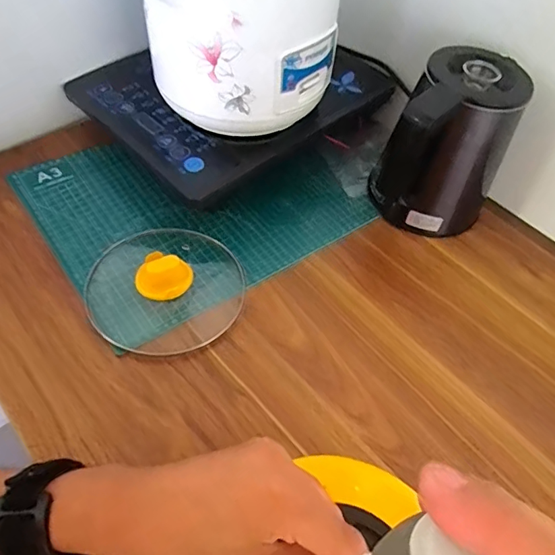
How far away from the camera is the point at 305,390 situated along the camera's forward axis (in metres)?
0.46

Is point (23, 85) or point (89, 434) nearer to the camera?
point (89, 434)

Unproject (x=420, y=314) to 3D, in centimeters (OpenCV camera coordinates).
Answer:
(15.4, 4.0, 53.4)

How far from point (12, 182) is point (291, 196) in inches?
13.24

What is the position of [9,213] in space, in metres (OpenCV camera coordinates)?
(-0.307, -0.074, 0.567)

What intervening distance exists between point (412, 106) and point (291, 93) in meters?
0.13

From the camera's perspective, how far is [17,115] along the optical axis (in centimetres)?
63.2

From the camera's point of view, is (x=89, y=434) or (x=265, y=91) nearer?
(x=89, y=434)

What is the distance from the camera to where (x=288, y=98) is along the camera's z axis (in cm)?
52.8

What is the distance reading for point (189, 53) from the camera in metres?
0.49

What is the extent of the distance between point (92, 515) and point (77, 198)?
0.43 m

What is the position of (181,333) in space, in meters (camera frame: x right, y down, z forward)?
(-0.095, 0.056, 0.489)

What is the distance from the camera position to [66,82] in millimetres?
638

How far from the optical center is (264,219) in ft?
1.96

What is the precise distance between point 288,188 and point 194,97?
0.17 m

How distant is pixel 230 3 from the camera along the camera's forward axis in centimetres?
43.5

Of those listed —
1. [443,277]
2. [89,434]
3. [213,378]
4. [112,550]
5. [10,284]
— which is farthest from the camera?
[443,277]

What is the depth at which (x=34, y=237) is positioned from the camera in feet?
1.80

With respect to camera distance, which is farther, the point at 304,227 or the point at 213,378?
the point at 304,227

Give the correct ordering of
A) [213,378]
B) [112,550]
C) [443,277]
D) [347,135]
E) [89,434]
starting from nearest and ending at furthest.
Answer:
1. [112,550]
2. [89,434]
3. [213,378]
4. [443,277]
5. [347,135]

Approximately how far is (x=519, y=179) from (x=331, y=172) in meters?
0.23

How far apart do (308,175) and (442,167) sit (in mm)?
171

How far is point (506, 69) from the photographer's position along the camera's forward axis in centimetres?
51.7
